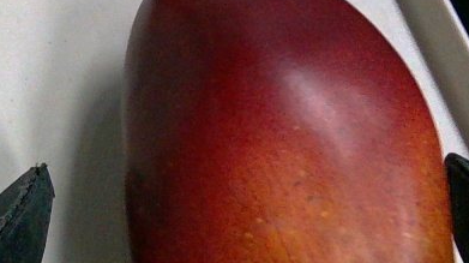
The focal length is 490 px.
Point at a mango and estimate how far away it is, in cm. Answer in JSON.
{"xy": [287, 171], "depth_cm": 7.1}
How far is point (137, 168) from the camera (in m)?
0.082
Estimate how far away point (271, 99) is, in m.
0.076
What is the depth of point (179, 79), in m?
0.080
